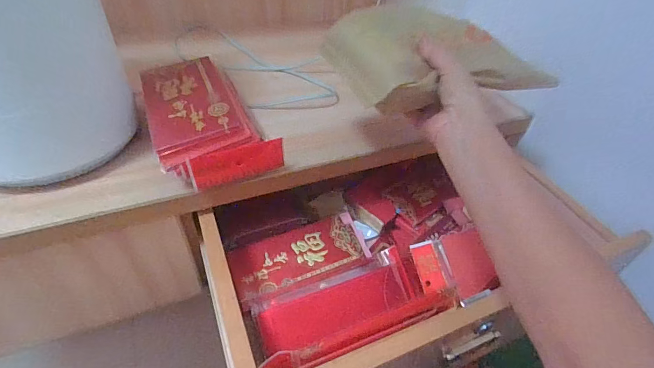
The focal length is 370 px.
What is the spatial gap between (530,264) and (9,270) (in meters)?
0.493

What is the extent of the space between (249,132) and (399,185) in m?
0.280

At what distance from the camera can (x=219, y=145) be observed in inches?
15.00

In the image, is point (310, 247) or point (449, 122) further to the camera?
point (310, 247)

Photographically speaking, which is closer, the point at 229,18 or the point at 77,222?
the point at 77,222

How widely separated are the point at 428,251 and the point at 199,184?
0.937 ft

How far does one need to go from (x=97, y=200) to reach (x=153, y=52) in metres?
0.377

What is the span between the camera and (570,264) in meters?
0.255

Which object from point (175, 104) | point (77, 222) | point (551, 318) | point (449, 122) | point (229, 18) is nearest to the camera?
point (551, 318)

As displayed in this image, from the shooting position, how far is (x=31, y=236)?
0.366 m

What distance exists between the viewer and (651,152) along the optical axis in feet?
1.385

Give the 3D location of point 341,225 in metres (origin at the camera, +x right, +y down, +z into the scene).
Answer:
(0.022, 0.062, 0.531)

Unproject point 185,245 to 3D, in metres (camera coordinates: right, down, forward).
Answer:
(-0.170, 0.076, 0.450)

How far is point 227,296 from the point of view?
34.8 cm

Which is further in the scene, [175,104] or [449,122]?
[175,104]

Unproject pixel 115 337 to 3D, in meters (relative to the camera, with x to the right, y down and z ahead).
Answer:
(-0.669, 0.491, 1.182)

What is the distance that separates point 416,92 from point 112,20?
58.7cm

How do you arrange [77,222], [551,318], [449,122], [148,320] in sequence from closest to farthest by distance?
[551,318] < [449,122] < [77,222] < [148,320]

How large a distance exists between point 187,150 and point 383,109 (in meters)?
0.198

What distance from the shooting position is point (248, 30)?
2.577ft

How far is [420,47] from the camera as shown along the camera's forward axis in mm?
382

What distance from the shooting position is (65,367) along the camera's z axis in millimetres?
1120

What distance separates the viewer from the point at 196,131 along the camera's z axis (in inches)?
15.36
